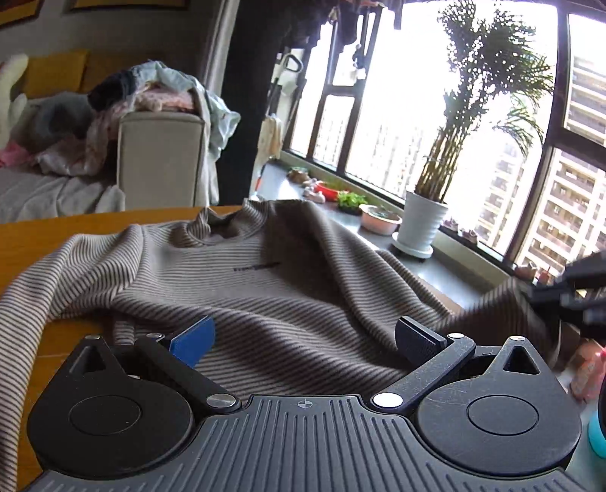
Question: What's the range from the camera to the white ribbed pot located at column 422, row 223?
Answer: 1.715m

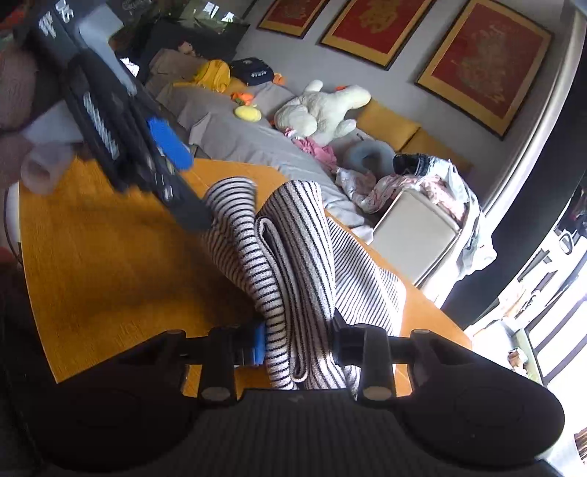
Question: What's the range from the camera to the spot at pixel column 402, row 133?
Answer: 1.476m

